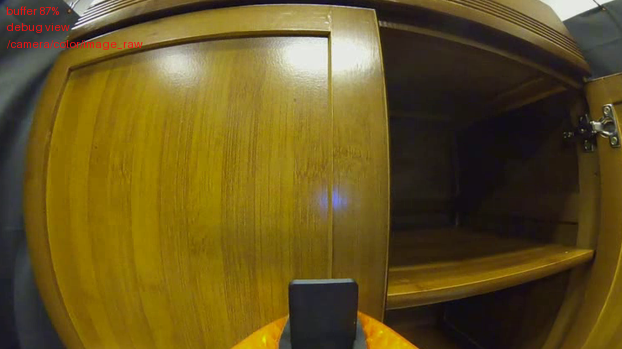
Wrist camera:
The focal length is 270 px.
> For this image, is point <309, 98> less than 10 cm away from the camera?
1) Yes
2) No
2
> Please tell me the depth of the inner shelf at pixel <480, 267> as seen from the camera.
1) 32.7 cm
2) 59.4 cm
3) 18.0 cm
3
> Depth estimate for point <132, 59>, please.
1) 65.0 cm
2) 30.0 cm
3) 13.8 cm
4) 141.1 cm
3
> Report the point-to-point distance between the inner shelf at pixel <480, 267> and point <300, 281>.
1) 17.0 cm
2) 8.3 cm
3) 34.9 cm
1
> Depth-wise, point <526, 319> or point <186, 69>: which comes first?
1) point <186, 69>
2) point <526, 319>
1
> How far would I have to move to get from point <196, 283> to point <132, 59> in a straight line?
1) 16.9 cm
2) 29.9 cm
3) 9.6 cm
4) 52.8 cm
1
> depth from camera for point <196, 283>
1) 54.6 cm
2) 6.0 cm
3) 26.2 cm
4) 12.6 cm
4
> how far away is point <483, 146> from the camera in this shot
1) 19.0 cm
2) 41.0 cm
2
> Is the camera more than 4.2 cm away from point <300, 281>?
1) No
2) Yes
2
